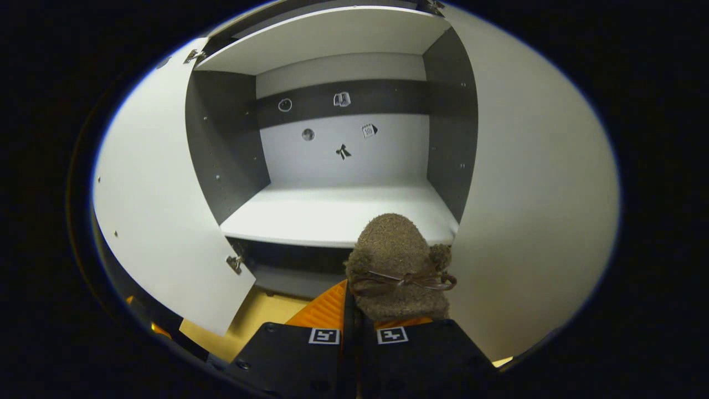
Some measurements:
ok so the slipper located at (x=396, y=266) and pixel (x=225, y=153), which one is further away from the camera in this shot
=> Pixel (x=225, y=153)
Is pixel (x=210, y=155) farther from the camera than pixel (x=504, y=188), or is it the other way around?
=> Pixel (x=210, y=155)
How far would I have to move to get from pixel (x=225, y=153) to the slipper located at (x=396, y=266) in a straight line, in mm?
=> About 444 mm
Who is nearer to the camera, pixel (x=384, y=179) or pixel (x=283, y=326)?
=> Pixel (x=283, y=326)
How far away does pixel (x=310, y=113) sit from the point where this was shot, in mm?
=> About 433 mm
